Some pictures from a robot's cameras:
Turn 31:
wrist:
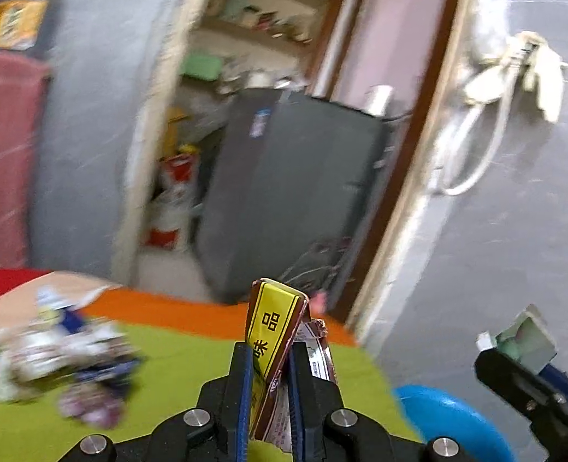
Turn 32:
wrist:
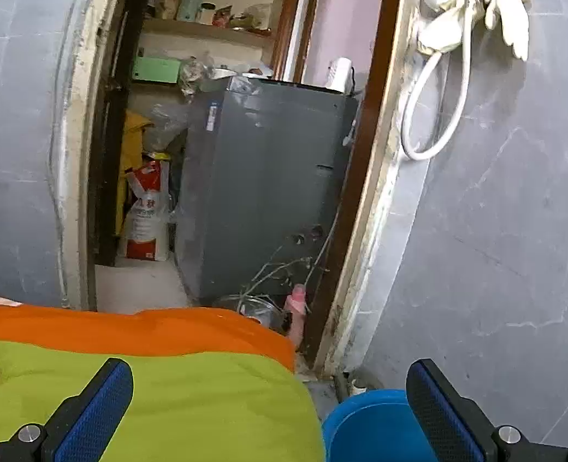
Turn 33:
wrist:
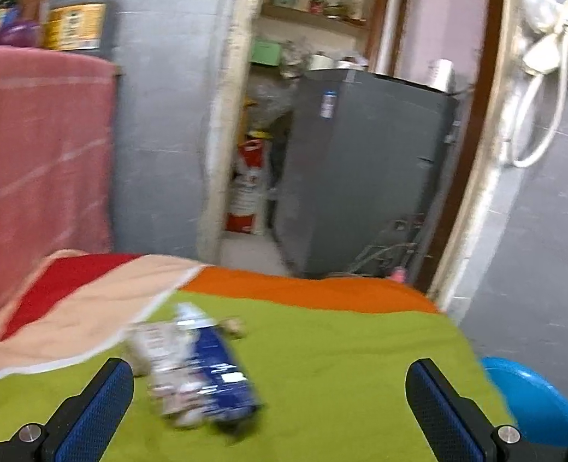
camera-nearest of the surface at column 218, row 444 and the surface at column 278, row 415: the surface at column 218, row 444
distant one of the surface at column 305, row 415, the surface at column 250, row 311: the surface at column 250, row 311
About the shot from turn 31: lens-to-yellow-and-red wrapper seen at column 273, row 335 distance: 4.5in
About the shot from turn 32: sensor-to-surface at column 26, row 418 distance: 5.9in
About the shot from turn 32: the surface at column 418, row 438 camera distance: 15.1in
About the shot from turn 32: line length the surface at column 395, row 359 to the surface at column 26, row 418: 35.4in
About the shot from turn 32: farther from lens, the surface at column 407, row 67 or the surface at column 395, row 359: the surface at column 395, row 359
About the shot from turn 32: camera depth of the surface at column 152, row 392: 8.2in
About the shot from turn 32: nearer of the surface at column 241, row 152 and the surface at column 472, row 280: the surface at column 472, row 280
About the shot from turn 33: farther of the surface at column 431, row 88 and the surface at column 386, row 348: the surface at column 431, row 88
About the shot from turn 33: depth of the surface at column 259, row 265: 56.1in
